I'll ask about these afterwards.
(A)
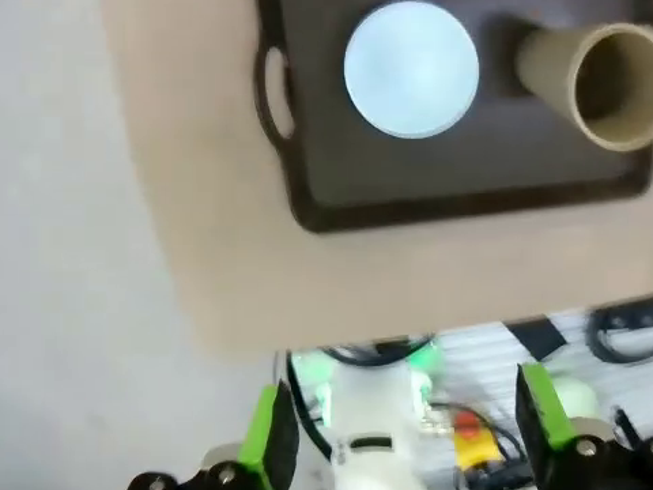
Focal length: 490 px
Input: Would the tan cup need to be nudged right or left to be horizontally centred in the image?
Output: left
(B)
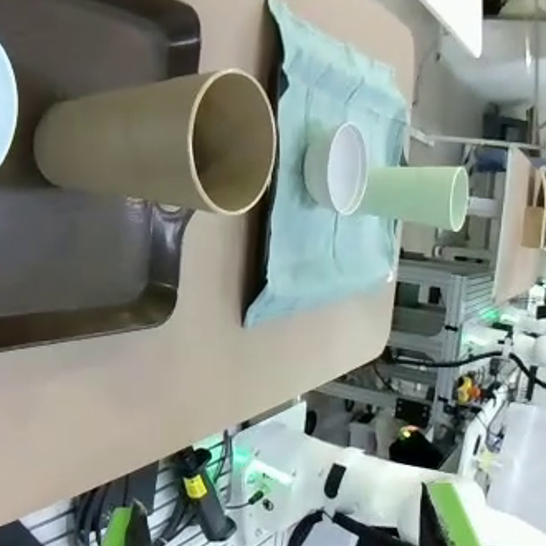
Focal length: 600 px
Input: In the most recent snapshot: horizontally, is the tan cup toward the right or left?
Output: left
